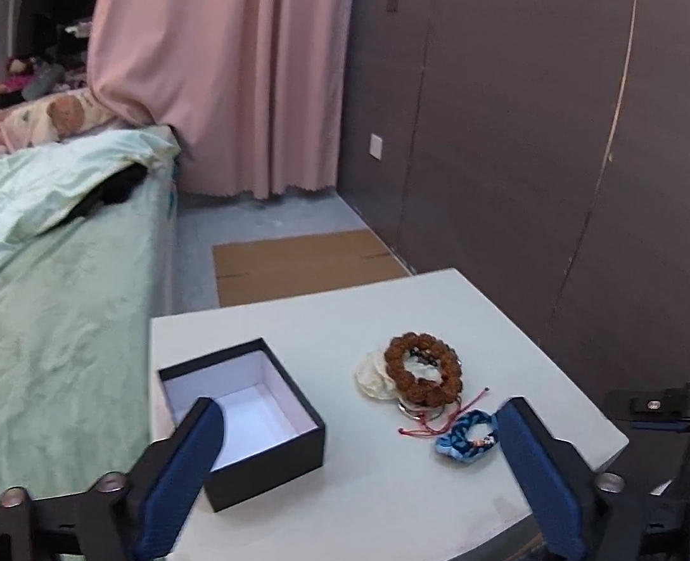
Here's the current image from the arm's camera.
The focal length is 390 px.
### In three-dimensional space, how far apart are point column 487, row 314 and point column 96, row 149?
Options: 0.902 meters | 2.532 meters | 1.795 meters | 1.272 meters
0.902 meters

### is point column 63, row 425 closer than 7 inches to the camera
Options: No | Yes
No

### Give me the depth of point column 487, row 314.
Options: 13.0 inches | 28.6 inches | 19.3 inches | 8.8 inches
19.3 inches

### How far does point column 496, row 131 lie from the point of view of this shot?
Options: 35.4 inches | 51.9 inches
35.4 inches

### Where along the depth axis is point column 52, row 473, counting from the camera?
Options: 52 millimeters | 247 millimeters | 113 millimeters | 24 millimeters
247 millimeters

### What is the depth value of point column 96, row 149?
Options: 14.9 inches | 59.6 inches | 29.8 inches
29.8 inches

